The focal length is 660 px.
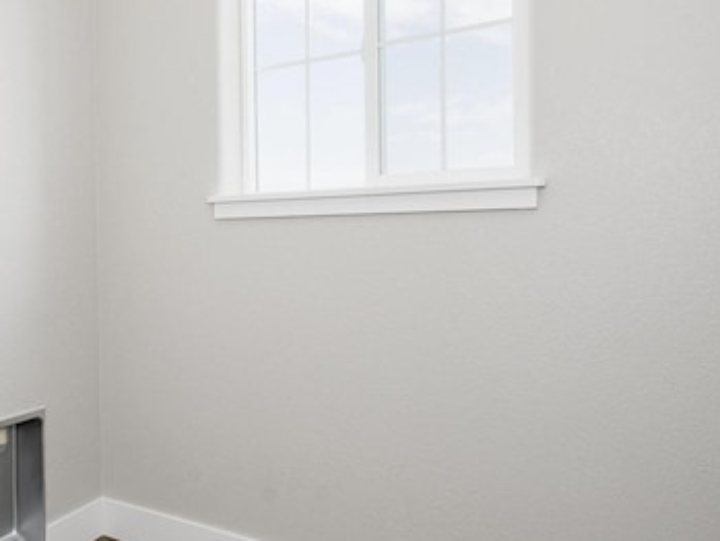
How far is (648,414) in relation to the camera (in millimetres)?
1678

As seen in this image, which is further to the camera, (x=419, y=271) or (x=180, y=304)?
(x=180, y=304)

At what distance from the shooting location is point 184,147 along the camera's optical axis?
7.19 feet

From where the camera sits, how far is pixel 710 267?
5.33 ft

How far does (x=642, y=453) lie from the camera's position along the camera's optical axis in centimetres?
169

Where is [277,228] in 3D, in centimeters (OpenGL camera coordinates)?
(-27, 13, -205)

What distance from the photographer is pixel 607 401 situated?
171 cm

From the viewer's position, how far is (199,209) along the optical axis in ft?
7.13

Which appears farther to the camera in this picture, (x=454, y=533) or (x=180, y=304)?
(x=180, y=304)

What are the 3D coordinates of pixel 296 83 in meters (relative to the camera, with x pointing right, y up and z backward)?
(-0.22, 0.62, -2.18)

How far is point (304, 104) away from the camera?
7.11ft

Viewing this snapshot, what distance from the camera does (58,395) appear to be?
2.19m

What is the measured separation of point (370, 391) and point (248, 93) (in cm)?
108

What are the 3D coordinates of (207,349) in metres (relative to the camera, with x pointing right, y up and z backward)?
(-0.52, -0.27, -2.18)

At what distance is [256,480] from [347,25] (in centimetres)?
148

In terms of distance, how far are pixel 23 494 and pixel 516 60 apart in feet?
6.87

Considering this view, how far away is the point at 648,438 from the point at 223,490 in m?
1.28

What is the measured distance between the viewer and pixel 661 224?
1.66m

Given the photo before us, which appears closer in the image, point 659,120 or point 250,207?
point 659,120

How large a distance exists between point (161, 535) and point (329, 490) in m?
0.72

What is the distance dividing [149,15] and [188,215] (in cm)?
73
